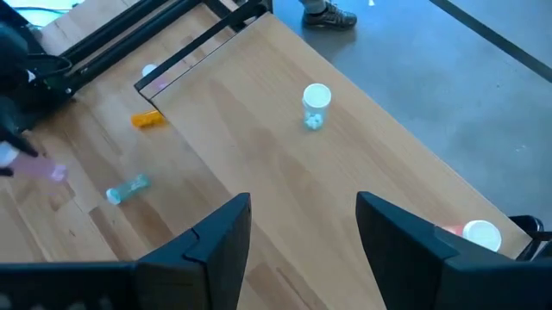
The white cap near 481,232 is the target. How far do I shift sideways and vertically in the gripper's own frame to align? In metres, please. 0.150 metres right / 0.081 metres down
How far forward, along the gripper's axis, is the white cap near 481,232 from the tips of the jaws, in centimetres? 9.1 centimetres
